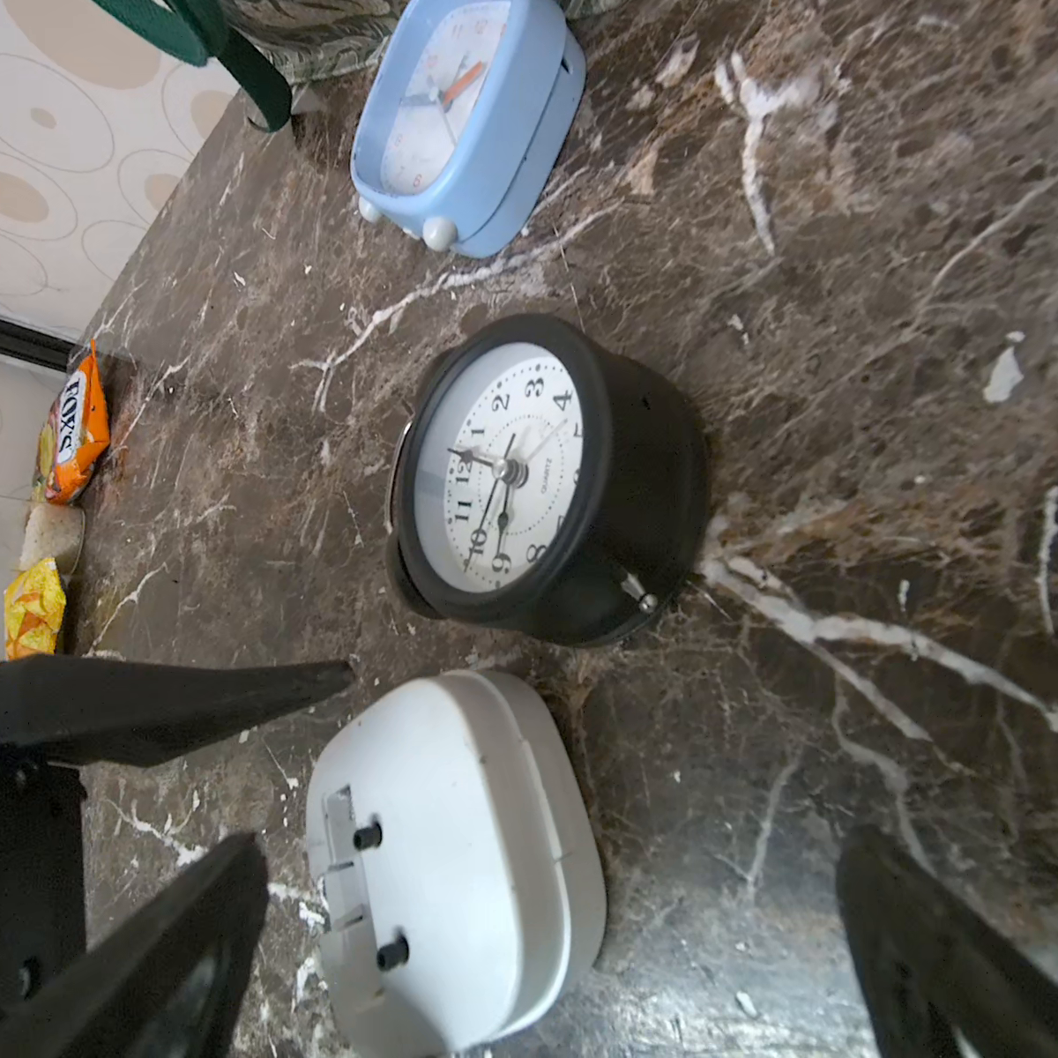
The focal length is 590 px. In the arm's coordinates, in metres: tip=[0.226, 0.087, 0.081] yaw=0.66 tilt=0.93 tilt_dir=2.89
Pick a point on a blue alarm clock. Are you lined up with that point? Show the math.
Blue alarm clock: pixel (466, 121)
Where the gripper would land if lowered vertically: (739, 792)
Error right in the picture ≈ -0.074 m
Error up in the picture ≈ 0.212 m
Picture right, in the arm's axes = (cos(yaw), sin(yaw)) = (cos(0.66), sin(0.66)) = (0.790, 0.613)
Picture up, in the arm's axes = (-sin(yaw), cos(yaw)) = (-0.613, 0.790)
Move = error right × picture right + error up × picture up = -0.074 × (0.790, 0.613) + 0.212 × (-0.613, 0.790) = (-0.188, 0.122) m
Target = tip + move = (0.226, 0.087) + (-0.188, 0.122) = (0.038, 0.209) m
Distance to move = √((-0.188)² + 0.122²) = 0.224 m
Lined up (within 0.02 m)? 0.224 ≥ 0.02, so no
